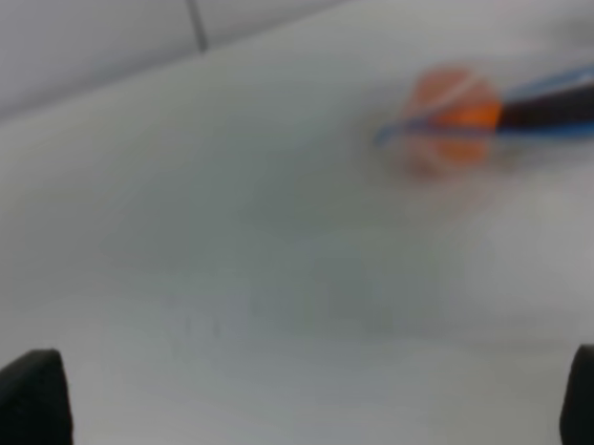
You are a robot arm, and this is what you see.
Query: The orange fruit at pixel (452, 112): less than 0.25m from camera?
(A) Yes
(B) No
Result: (B) No
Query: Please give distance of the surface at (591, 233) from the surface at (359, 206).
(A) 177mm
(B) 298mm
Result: (A) 177mm
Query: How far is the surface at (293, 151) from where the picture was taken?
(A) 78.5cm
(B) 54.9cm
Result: (B) 54.9cm
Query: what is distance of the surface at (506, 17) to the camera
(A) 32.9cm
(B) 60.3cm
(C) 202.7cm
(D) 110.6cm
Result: (B) 60.3cm
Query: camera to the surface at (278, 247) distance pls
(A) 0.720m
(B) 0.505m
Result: (B) 0.505m
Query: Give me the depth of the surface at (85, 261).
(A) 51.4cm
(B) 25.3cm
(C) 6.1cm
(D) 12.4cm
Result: (A) 51.4cm
